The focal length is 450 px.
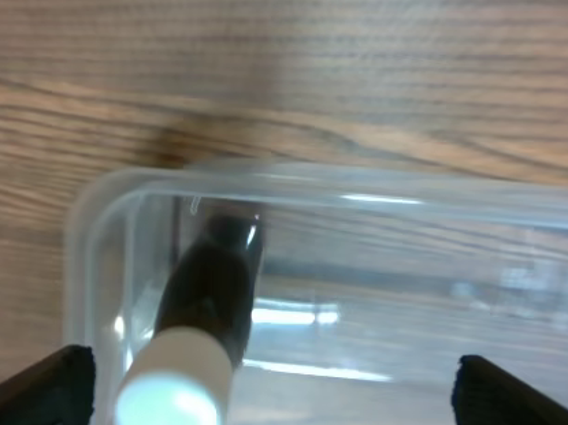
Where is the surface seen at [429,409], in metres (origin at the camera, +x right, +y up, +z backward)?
(0.082, -0.111, -0.251)

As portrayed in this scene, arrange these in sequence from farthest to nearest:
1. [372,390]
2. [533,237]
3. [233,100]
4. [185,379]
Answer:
1. [372,390]
2. [533,237]
3. [233,100]
4. [185,379]

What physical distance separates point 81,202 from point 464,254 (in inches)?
7.60

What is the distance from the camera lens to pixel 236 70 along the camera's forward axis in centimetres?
20.2

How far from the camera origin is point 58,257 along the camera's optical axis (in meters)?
0.222

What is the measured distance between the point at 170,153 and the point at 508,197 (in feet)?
0.543

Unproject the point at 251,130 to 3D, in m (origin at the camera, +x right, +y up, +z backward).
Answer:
(-0.016, 0.038, -0.209)

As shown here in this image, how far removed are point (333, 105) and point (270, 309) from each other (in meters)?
0.108

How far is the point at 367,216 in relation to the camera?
0.723 ft

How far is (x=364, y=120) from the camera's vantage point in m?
0.209

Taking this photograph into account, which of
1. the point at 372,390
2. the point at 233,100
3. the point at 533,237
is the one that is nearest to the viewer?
the point at 233,100

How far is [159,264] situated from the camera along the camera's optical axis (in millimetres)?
225

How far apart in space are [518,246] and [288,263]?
11.7 centimetres

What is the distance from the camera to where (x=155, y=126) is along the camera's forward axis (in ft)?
0.679

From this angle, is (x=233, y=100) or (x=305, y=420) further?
(x=305, y=420)

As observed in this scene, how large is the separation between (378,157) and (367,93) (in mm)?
30

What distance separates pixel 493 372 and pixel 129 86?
7.25 inches

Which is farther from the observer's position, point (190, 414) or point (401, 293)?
point (401, 293)

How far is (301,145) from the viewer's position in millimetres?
211

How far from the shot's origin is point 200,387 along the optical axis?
10.8 cm

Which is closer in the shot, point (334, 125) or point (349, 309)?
point (334, 125)

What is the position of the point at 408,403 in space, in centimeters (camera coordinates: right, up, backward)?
(7.0, -10.8, -25.0)

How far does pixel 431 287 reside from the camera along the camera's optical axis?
0.760ft
